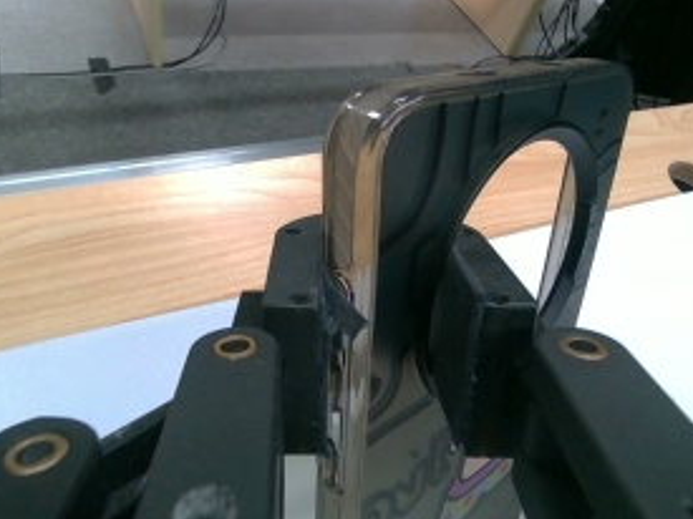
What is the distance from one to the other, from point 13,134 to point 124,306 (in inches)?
44.67

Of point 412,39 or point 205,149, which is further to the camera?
point 412,39

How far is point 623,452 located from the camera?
2.19 inches

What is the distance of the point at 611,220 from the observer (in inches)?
13.37

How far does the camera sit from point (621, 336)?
28.3cm

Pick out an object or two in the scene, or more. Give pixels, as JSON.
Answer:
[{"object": "phone case", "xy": [464, 207]}]

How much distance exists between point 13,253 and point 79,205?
4.1 centimetres

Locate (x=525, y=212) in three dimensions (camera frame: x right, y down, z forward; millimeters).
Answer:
(114, -30, 358)

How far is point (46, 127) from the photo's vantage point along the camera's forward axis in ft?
3.873

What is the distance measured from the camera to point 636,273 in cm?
31.5

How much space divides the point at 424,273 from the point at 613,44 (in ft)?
5.179

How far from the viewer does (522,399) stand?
77 mm

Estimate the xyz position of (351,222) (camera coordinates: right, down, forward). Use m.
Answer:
(0.001, -0.005, 0.077)

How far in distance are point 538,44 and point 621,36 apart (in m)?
0.504

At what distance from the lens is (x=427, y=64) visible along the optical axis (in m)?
1.702

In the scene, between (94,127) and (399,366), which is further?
(94,127)

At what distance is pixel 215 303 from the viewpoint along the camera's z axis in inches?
9.44
